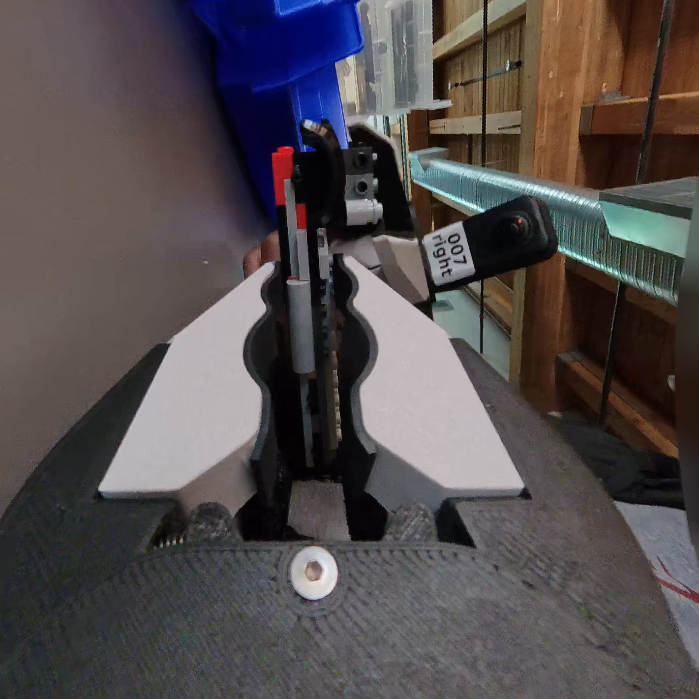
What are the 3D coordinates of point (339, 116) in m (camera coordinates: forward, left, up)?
(0.455, 0.016, 0.289)

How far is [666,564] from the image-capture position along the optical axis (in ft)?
0.96

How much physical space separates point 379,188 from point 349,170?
0.08 m

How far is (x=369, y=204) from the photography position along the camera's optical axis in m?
0.13

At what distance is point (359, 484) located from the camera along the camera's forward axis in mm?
82

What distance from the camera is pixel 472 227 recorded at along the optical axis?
0.911ft

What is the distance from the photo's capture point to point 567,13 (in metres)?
2.99

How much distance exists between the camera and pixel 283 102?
253 mm

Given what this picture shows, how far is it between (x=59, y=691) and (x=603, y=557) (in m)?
0.07

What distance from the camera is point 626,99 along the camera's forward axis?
3191mm

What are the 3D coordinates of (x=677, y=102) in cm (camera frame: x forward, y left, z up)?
(253.7, -203.3, 157.8)

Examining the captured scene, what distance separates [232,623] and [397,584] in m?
0.02

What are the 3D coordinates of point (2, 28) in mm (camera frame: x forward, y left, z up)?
(71, 76, 70)

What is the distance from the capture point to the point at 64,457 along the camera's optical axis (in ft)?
0.22

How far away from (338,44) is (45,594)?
11.81 inches

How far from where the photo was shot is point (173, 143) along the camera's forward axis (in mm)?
164

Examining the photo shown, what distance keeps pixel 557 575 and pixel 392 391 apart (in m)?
0.04

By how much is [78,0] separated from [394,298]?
0.422ft
